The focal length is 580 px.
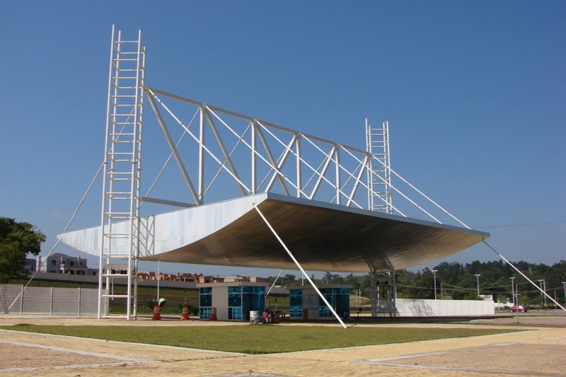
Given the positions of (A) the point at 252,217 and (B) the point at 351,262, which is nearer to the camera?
(A) the point at 252,217

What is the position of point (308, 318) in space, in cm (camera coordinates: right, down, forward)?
(206, 1067, 4784)

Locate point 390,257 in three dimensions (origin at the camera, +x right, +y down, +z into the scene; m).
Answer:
(10.17, 6.47, 55.03)

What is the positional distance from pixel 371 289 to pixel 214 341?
151 ft

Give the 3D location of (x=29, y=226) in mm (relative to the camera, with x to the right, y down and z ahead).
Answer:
(-24960, 3760, 57469)

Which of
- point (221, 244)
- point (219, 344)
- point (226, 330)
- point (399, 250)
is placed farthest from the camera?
point (399, 250)

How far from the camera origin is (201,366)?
41.7ft

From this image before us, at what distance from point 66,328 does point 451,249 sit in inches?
1511

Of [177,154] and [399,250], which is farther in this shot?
[399,250]

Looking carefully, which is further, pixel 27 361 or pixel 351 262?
pixel 351 262

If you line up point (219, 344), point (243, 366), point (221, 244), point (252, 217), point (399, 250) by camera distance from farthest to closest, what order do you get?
point (399, 250) > point (221, 244) > point (252, 217) > point (219, 344) > point (243, 366)

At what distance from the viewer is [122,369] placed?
11.9 meters

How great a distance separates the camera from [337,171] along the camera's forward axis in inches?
2203

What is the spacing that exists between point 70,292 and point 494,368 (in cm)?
3748

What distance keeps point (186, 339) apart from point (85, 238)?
28.8 metres

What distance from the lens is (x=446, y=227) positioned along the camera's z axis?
1770 inches

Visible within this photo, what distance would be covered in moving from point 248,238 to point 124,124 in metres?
12.1

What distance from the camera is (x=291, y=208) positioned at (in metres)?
33.9

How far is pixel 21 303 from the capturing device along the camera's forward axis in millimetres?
42125

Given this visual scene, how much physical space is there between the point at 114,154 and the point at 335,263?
27571mm

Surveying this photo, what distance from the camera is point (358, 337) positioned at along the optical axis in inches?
907

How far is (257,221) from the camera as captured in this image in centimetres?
3472

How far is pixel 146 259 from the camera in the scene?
42625 millimetres
